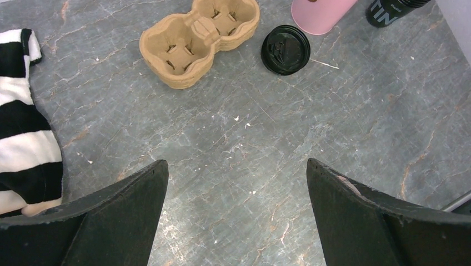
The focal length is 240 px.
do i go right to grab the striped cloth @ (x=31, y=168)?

No.

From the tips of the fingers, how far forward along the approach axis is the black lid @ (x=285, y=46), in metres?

About 0.350 m.

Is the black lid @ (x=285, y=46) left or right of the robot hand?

Right.

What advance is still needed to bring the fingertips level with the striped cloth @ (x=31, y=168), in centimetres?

About 10.4 cm.

